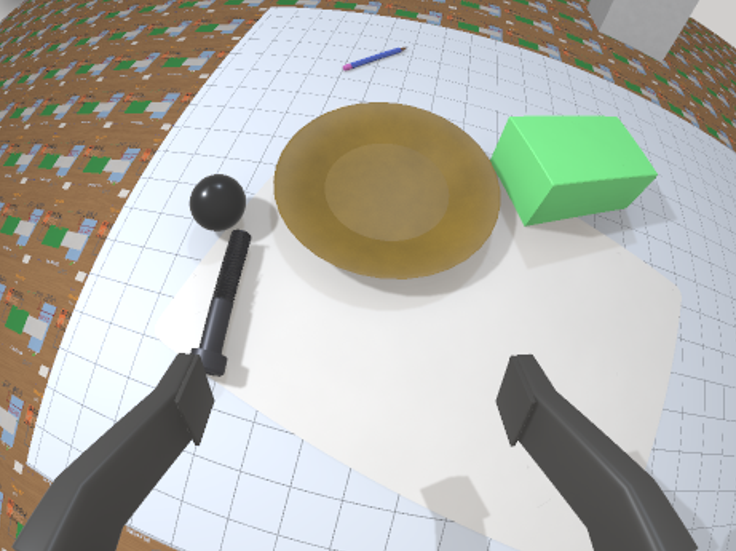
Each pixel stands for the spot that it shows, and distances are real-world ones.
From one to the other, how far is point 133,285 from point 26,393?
3.414ft

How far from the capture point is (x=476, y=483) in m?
0.215

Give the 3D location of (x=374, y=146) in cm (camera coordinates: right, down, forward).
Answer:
(0.6, -11.1, 32.1)

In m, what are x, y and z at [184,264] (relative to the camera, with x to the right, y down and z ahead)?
(-0.139, -0.010, 0.271)

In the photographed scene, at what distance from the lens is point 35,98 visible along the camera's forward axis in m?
1.376

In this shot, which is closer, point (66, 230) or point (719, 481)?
point (719, 481)

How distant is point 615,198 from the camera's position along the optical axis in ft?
0.961

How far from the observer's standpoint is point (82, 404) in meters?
0.219

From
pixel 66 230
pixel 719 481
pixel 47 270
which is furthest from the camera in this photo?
pixel 66 230

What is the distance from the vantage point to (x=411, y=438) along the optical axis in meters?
0.226

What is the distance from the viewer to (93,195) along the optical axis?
1091 mm

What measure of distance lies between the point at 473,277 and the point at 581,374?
110 millimetres

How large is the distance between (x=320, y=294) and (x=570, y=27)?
2.484m

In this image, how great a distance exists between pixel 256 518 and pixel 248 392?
0.082 m

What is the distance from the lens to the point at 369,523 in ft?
0.665

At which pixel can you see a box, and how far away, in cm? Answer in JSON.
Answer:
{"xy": [569, 166], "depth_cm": 25.8}

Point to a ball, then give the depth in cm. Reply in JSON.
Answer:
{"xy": [217, 202], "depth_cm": 24.9}

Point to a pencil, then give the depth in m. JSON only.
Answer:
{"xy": [372, 58], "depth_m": 0.381}

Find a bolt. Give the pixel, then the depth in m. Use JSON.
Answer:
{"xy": [222, 304], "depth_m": 0.238}

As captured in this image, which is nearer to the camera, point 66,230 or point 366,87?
point 366,87

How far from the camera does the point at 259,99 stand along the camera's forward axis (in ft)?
1.154

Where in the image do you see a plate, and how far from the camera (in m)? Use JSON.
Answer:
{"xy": [387, 190], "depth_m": 0.301}
